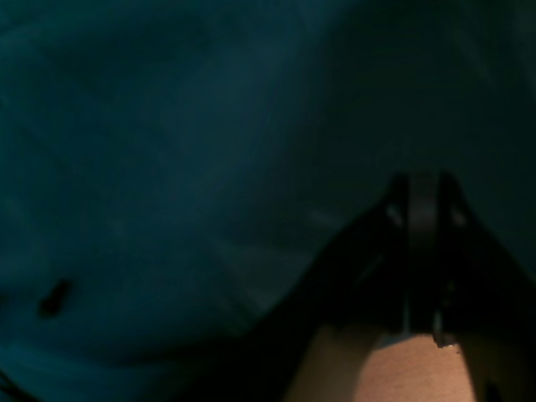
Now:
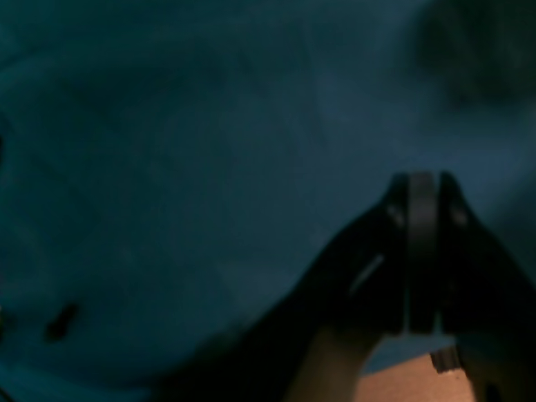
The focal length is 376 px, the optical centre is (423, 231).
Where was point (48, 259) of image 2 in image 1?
[40, 235]
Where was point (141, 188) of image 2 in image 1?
[132, 162]
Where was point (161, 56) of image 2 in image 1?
[147, 21]
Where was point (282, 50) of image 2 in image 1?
[274, 14]
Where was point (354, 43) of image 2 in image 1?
[351, 6]
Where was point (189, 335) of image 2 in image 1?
[187, 312]
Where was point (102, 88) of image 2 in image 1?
[86, 55]
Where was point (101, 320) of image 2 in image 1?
[98, 298]
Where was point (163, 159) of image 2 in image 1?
[153, 131]
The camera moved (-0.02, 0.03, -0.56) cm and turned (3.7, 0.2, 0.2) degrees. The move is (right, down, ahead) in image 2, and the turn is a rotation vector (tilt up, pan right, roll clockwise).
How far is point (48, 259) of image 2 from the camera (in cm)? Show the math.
Same point in image 1: (40, 235)
Lens distortion: too large to triangulate
Estimated depth ≈ 18.8 cm
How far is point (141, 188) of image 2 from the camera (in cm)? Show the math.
Same point in image 1: (132, 162)
Lens distortion: small
Without the rotation = (132, 162) rotated by (-3.7, -0.2, -0.2) degrees = (133, 188)
Disparity in x = 133 − 141 = -8 px, too small to triangulate
Estimated depth ≈ 18.3 cm
